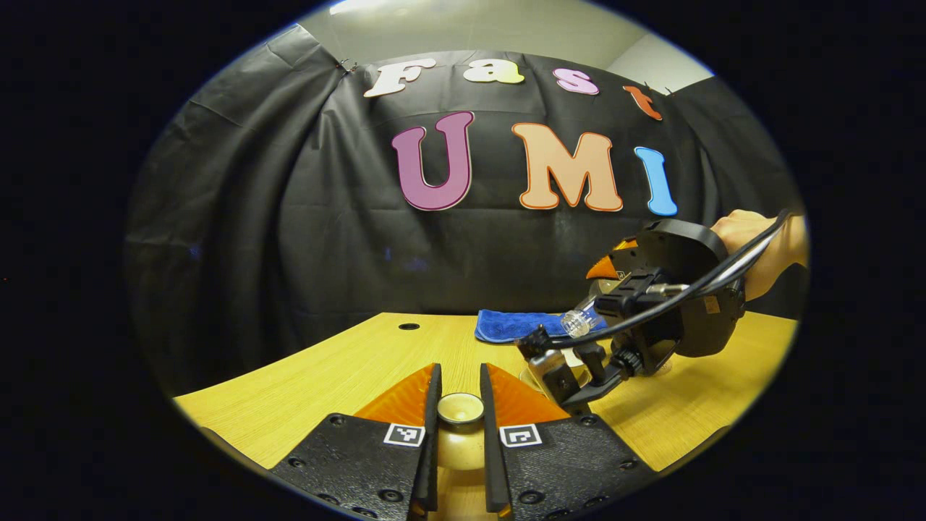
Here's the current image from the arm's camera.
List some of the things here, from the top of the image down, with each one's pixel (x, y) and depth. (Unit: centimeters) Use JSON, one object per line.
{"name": "orange letter", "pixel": [547, 155], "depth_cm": 57.0}
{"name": "purple letter", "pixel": [422, 195], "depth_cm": 62.5}
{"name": "blue towel", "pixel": [493, 326], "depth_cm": 45.8}

